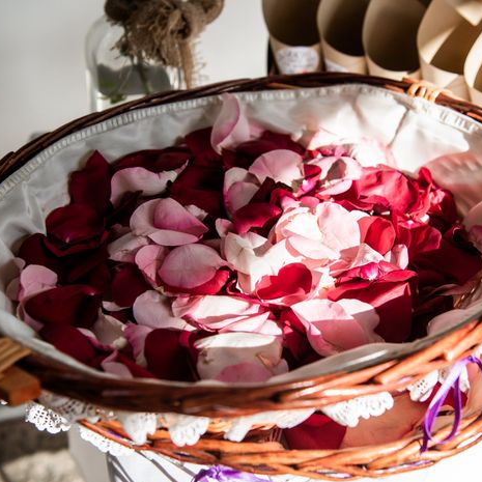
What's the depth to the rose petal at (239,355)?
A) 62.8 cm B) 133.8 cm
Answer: A)
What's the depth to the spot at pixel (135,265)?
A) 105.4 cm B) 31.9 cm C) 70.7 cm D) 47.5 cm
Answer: C)
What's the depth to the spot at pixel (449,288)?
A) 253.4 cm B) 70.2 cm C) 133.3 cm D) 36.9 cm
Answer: B)
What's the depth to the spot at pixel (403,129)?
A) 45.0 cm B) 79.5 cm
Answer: B)
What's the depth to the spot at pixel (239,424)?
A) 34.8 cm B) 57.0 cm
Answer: B)
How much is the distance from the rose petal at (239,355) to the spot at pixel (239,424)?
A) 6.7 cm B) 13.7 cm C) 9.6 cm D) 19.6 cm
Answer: A)
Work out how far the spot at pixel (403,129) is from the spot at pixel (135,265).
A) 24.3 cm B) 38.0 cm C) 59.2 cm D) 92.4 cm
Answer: A)
